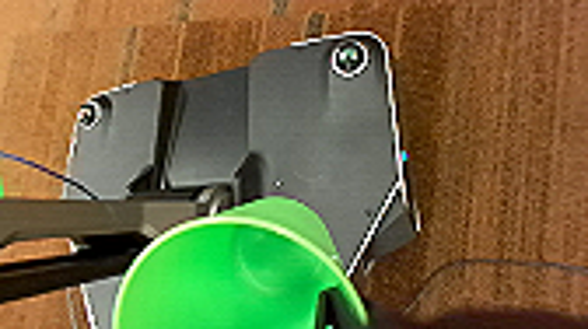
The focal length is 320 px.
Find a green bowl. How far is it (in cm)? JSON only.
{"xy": [232, 271], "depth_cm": 18.1}
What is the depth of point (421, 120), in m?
0.686
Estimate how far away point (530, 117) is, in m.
0.626
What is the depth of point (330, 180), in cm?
45.3
